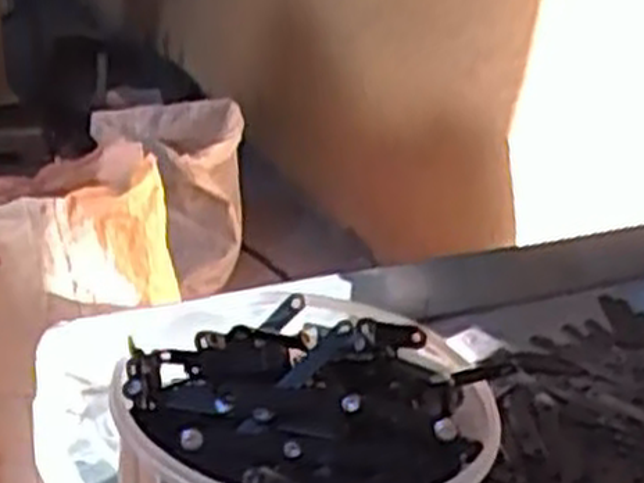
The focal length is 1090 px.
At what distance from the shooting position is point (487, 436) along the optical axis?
0.421 metres

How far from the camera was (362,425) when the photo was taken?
398mm

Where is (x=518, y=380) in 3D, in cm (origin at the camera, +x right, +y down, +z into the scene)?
(10.1, 7.3, 56.7)

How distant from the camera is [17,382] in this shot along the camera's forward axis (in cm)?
120.5

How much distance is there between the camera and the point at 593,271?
0.675m

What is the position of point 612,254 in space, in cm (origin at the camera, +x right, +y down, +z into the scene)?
(17.7, 0.9, 68.0)

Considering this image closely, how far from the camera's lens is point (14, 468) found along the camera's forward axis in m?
1.238

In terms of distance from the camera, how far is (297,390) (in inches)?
15.98

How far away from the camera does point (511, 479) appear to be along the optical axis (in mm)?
488

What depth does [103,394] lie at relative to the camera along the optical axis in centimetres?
51.7

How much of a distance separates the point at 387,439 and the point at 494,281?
0.251m

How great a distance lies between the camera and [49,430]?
51.6 cm

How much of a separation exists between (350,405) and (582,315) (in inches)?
11.32

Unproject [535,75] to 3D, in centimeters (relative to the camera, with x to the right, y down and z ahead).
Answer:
(38.1, -29.5, 201.7)
